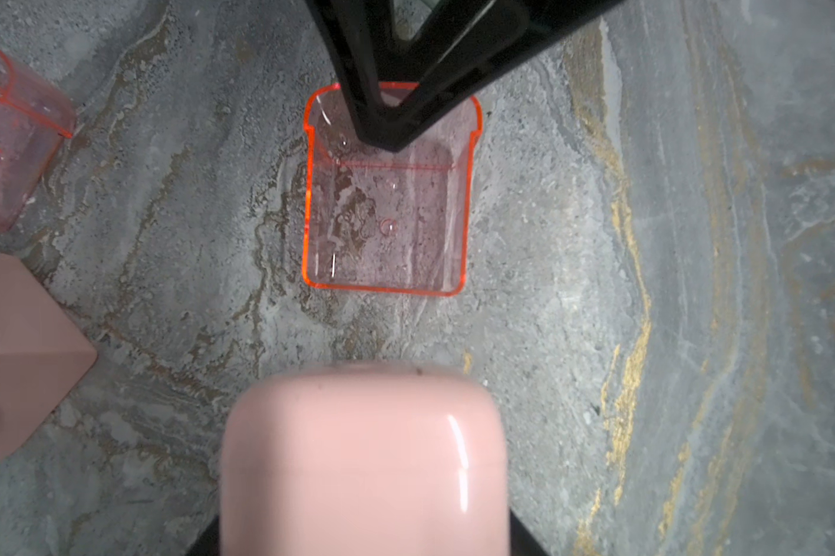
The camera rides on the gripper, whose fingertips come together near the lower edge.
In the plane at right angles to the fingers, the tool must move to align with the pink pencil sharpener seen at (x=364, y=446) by 0.0 in to the left and 1.5 in up.
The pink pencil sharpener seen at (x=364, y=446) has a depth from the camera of 2.7 in.
